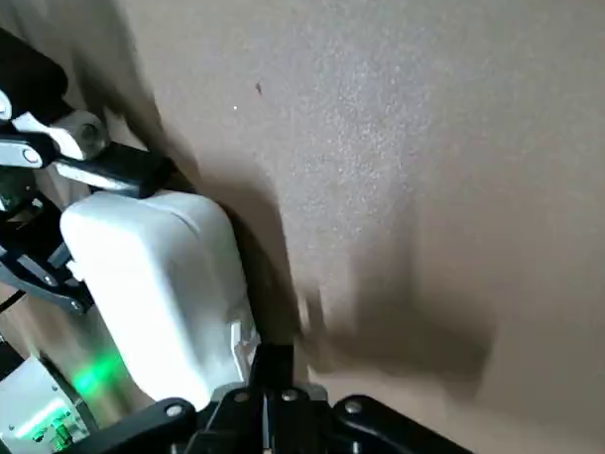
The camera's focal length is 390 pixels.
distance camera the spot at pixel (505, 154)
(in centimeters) 7.9 cm
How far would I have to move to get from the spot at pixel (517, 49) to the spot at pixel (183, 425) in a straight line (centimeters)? 11.4 cm
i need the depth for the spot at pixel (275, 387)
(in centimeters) 11.7 cm
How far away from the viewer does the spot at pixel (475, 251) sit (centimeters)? 9.3 cm
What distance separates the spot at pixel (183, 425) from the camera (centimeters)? 9.9 cm
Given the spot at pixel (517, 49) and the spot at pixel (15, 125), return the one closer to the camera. the spot at pixel (517, 49)
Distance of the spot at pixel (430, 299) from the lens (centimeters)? 10.8 cm
